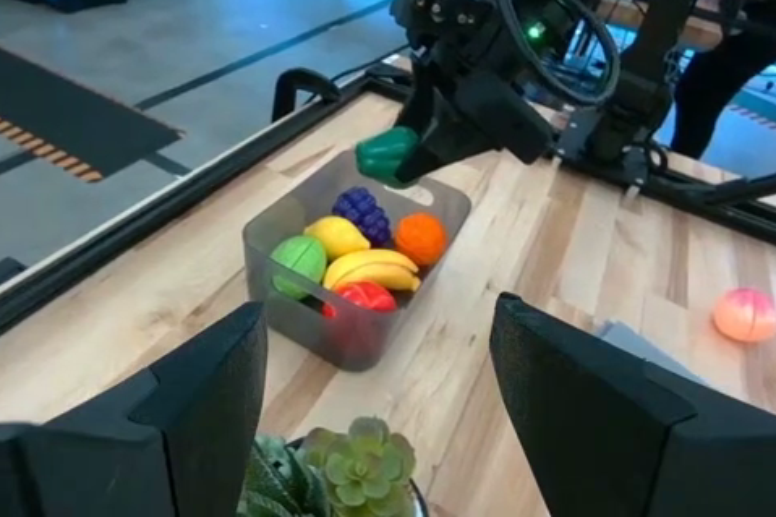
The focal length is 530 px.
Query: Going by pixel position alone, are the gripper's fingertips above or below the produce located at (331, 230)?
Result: The gripper's fingertips appear below the produce located at (331, 230) in the shot.
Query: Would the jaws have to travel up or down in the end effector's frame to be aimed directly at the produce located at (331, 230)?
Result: Go down.
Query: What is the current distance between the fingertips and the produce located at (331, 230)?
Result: Around 38.3 cm, I'd say.
